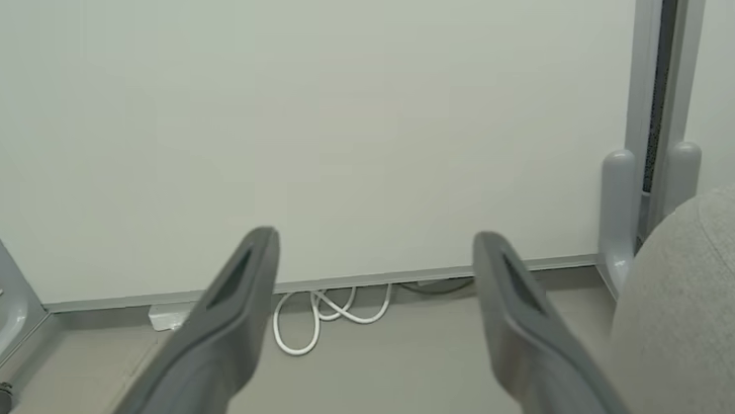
Which one is closer up, point 276,182 or point 633,23?
Point 633,23.
Which of these is closer to the viewer: point 719,94 or point 314,242?
Point 719,94.
Compute the depth of point 552,109 in camera coordinates. Use mm.
612 millimeters.
Camera-to-point 172,114 range in mm?
660 millimeters.
need distance point 276,182 to point 314,242
Use mm.
110 millimeters.
depth of point 354,411
Use mm.
650 millimeters.
How far is point 172,114 located from point 633,23 in mm?
577 millimeters.
